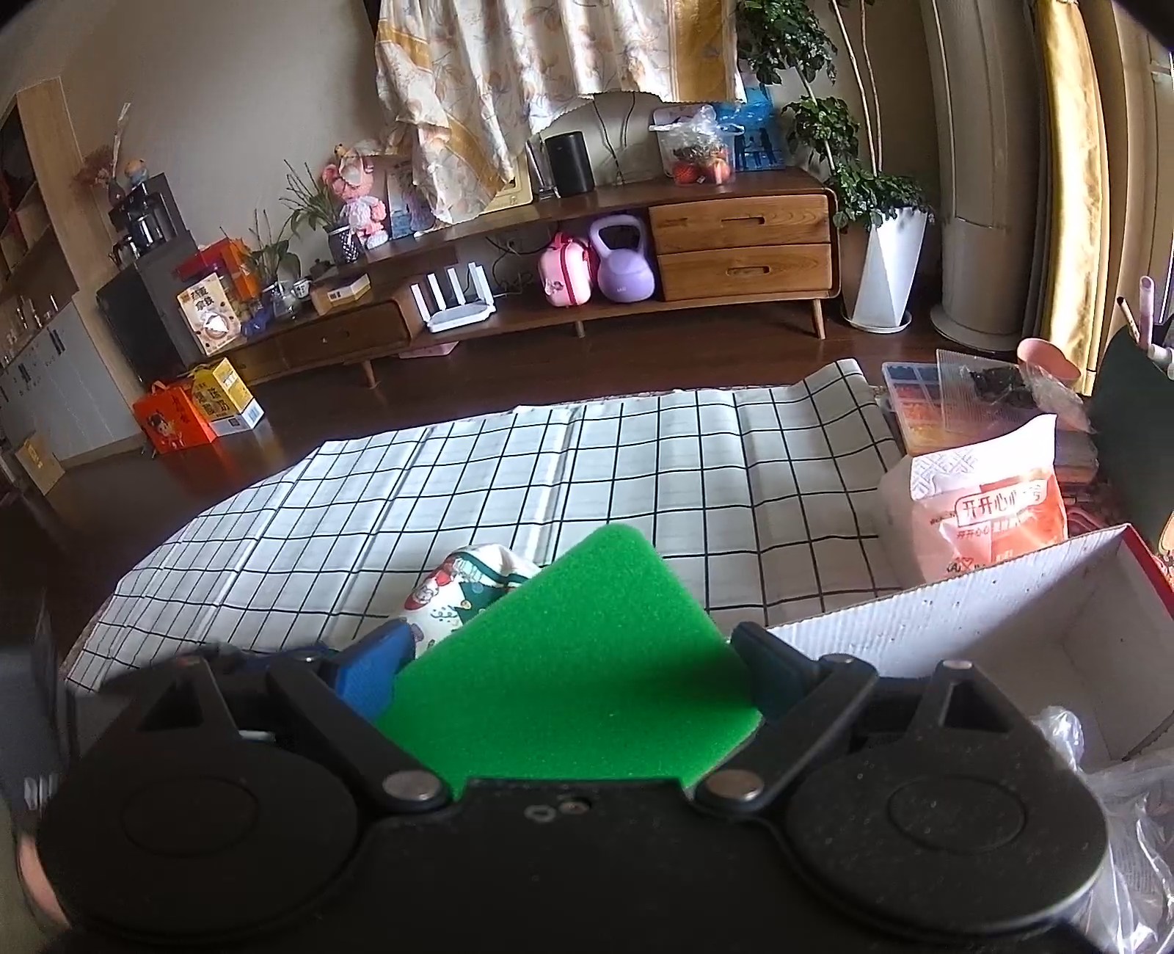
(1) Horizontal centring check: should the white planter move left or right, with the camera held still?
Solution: Left.
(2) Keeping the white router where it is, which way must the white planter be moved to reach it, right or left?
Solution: Left.
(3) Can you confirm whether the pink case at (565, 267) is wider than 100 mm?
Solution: Yes.
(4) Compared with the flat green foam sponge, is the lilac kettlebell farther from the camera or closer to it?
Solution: Farther.
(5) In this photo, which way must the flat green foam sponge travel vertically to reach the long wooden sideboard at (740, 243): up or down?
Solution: Up.
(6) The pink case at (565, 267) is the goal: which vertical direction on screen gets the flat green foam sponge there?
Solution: Up.
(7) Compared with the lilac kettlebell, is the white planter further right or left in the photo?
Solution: Right.
